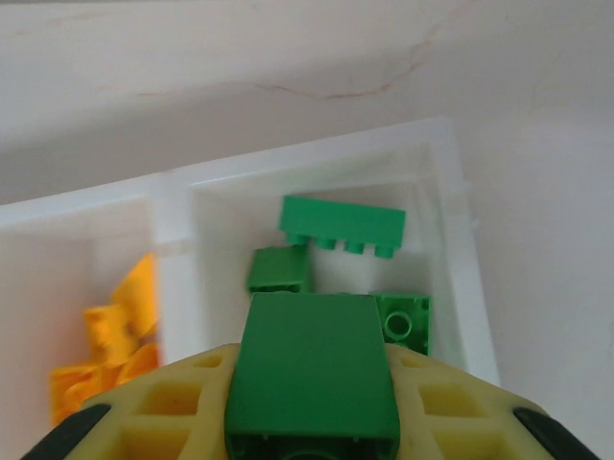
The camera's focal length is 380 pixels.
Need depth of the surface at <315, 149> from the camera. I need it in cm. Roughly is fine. 16
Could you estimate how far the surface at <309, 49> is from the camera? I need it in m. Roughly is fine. 0.24
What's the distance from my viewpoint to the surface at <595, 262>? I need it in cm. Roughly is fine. 20
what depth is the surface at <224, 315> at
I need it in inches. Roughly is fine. 7
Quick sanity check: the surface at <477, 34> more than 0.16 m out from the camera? Yes.
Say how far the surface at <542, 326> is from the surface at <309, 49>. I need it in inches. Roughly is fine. 8
